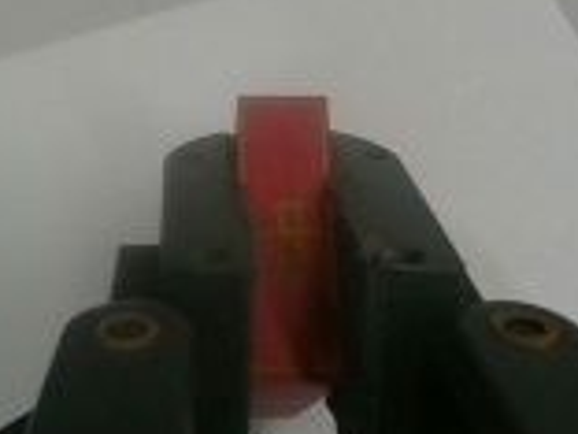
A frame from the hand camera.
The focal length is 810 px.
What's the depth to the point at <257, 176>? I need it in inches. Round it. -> The depth is 4in.
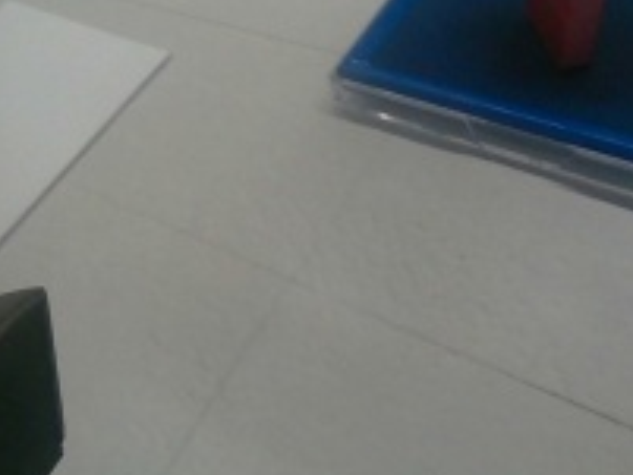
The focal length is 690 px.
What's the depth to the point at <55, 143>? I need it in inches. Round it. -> The depth is 11in.
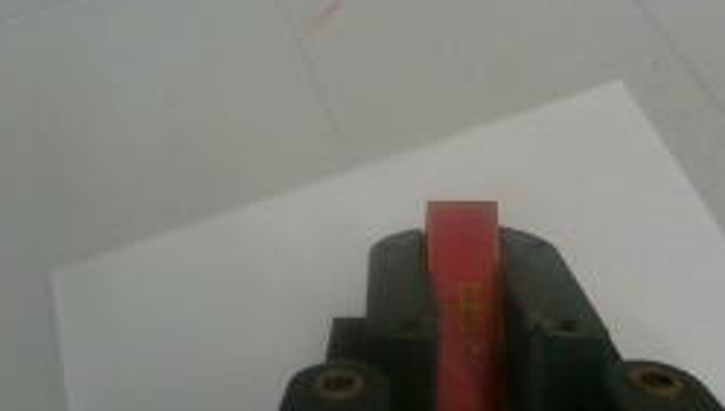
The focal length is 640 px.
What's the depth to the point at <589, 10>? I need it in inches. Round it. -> The depth is 7in.
